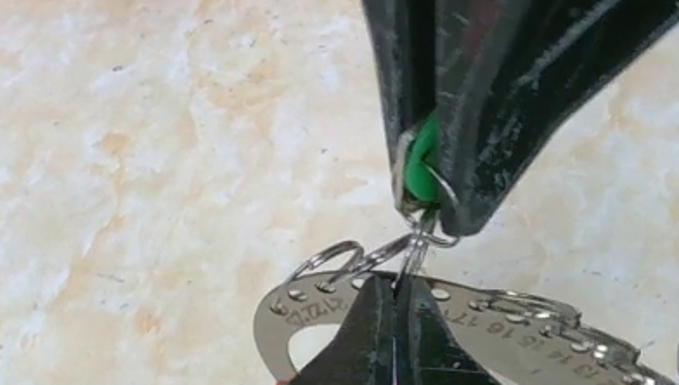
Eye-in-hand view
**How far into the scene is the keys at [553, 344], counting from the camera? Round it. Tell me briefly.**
About 17 centimetres from the camera.

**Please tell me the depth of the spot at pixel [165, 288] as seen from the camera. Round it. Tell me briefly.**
Estimated at 32 centimetres.

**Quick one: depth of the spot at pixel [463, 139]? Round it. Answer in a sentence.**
That's 12 centimetres.

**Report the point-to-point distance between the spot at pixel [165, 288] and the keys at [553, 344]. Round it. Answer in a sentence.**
It's about 20 centimetres.

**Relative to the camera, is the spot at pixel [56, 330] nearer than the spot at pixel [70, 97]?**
Yes

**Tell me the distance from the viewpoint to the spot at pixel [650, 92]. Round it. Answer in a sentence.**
I'd say 30 centimetres.

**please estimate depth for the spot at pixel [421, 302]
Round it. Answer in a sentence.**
It's 13 centimetres away.

